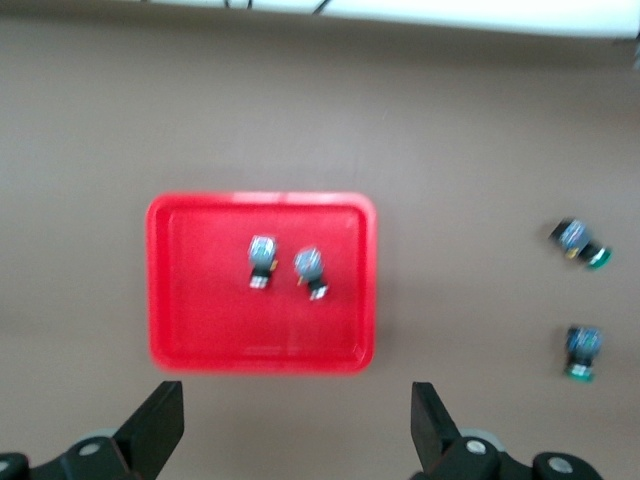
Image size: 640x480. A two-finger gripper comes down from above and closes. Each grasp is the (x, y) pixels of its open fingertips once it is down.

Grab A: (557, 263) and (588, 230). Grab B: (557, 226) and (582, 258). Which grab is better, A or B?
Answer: A

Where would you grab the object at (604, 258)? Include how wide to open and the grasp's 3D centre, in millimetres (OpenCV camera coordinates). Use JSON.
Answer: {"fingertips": [[552, 265], [592, 226]], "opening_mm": 83, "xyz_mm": [378, 3, 583]}

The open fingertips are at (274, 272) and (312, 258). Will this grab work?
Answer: No

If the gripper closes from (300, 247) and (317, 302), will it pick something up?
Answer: Yes

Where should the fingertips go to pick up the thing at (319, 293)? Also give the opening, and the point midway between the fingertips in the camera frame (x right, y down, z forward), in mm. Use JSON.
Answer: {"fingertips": [[292, 277], [330, 263]], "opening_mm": 62, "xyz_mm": [-18, 40, 597]}

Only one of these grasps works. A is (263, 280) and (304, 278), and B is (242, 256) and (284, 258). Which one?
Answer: B

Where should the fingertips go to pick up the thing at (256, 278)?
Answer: [[238, 260], [289, 262]]

